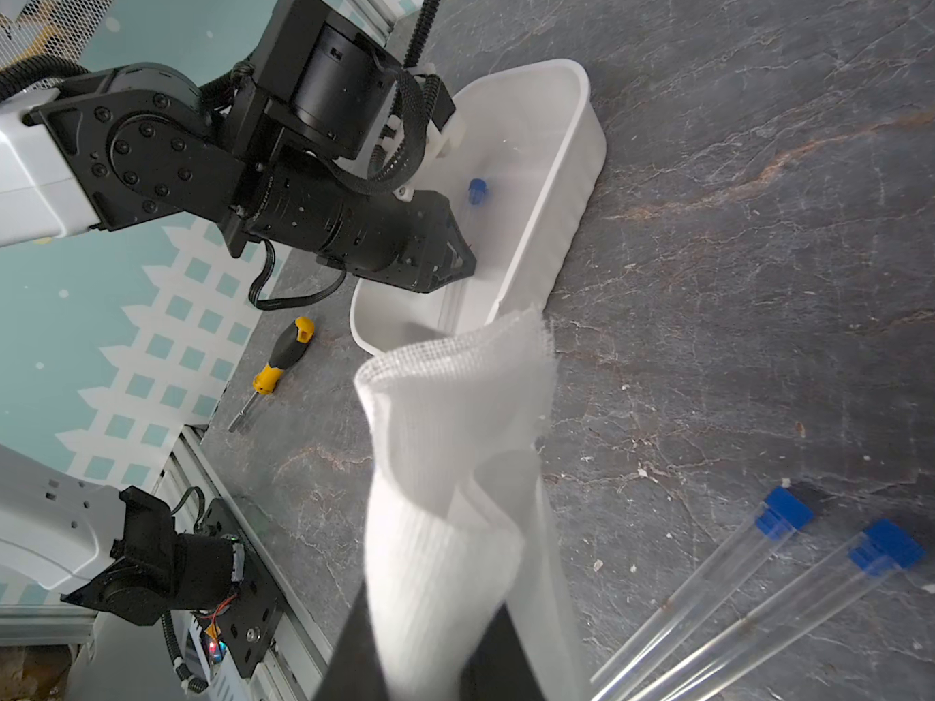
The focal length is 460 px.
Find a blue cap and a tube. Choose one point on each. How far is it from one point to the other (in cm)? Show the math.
Blue cap: at (888, 541), depth ≈ 18.3 cm
Tube: at (783, 515), depth ≈ 21.3 cm
Offset in the image plane ≈ 1.8 cm
Depth offset = 21.3 - 18.3 = 3.0 cm
Distance = sqrt(offset in the image plane^2 + depth offset^2) = sqrt(1.8^2 + 3.0^2) = 3.5 cm
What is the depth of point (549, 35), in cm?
47.2
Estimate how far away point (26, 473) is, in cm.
33.3
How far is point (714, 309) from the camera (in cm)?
26.9
